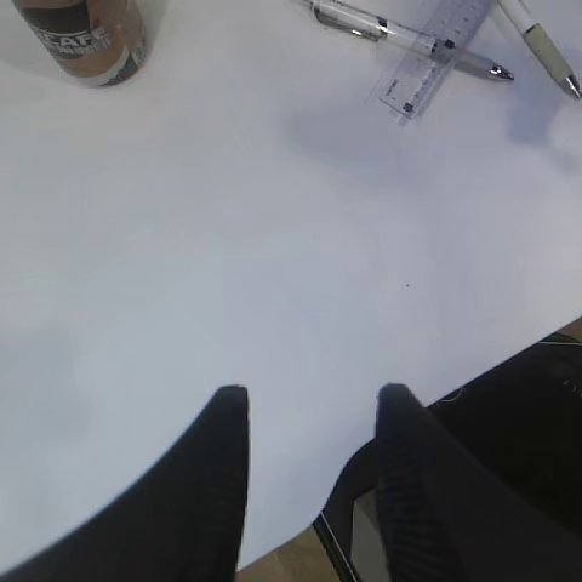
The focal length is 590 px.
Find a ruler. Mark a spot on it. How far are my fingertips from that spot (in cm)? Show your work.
Where the fingertips would meet: pixel (312, 428), depth ≈ 12.0 cm
Ruler: pixel (406, 90), depth ≈ 38.6 cm
Forward = object depth − fingertip depth = 38.6 − 12.0 = 26.6 cm
Right of the fingertips ≈ 6.6 cm
Down from the fingertips ≈ -14.8 cm
Total distance = √(forward² + right² + down²) = √(26.6² + 6.6² + (-14.8)²) = 31.1 cm
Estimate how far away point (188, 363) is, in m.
0.361
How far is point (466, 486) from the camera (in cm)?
8.1
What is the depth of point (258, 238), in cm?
37.2
